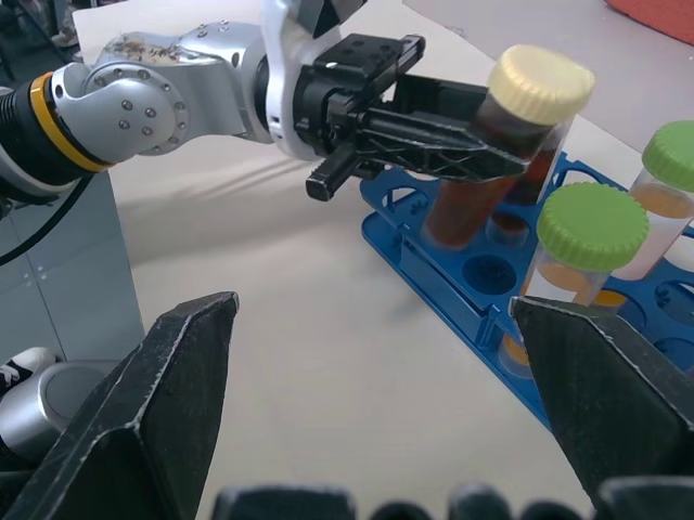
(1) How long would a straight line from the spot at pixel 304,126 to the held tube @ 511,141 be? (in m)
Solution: Close to 0.096 metres.
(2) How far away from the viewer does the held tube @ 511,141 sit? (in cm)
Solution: Close to 18.9 centimetres.
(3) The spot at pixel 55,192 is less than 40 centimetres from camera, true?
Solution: Yes.
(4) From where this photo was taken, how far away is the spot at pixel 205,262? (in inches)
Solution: Estimated at 11.7 inches.
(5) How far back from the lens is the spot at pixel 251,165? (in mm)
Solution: I'd estimate 357 millimetres.
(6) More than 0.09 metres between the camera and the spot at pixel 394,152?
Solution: Yes.
